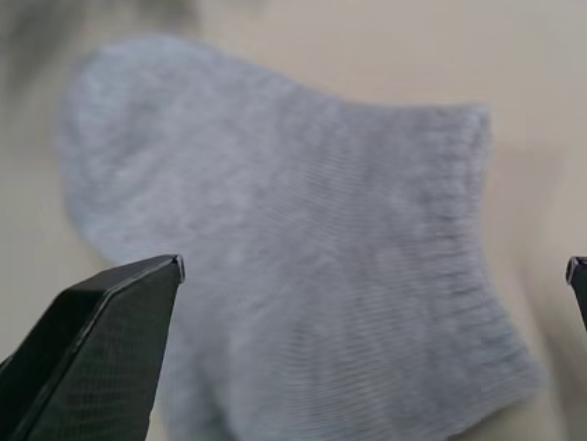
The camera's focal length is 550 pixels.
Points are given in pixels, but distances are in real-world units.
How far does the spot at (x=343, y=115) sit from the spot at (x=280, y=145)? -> They're about 2.3cm apart.
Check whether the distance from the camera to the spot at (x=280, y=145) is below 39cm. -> Yes.
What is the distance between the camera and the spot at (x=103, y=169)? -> Around 20.8cm.
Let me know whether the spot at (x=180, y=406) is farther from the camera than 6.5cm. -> Yes.
